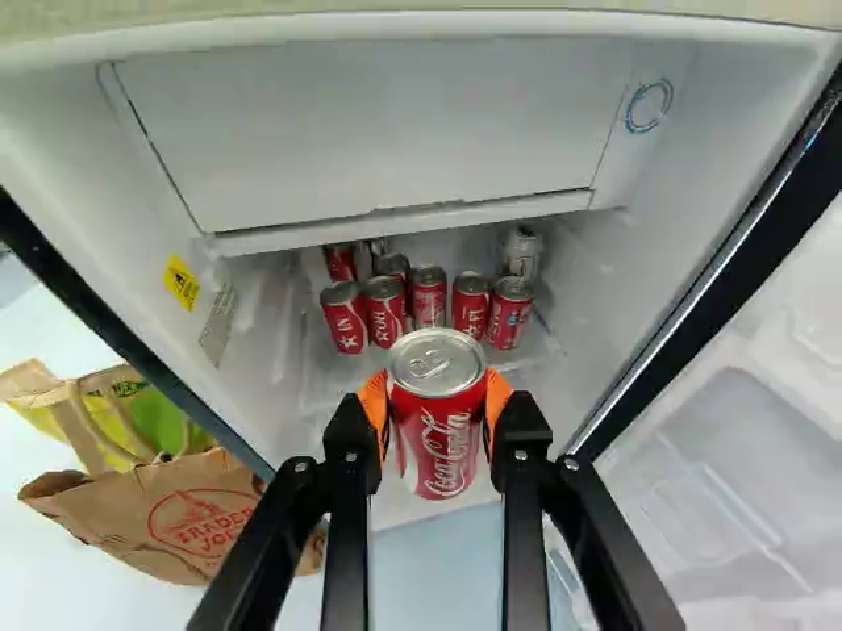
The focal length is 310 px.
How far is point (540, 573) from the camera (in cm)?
8.7
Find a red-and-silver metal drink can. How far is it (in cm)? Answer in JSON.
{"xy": [437, 364], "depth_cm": 17.4}
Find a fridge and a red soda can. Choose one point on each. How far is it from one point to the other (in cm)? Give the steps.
Fridge: pixel (194, 147), depth ~ 18.3 cm
Red soda can: pixel (513, 289), depth ~ 42.8 cm
Difference in the image plane ~ 25.8 cm
Depth difference = 42.8 - 18.3 = 24.5 cm
Straight-line distance = sqrt(difference in the image plane**2 + depth difference**2) = sqrt(25.8**2 + 24.5**2) = 35.6 cm
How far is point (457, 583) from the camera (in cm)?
60.7
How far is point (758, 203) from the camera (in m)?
0.21
